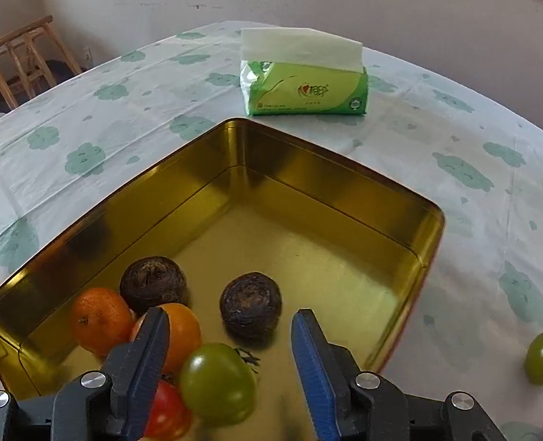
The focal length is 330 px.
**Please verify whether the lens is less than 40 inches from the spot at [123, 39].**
No

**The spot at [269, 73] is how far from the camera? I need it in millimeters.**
About 320 millimeters from the camera.

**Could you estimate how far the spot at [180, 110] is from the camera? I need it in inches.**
Around 14.2 inches.

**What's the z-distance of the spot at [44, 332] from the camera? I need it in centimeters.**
Its depth is about 17.1 centimeters.

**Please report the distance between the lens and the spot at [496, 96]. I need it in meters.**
Its depth is about 0.588 meters.

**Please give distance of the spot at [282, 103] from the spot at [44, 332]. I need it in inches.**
Approximately 11.9 inches.

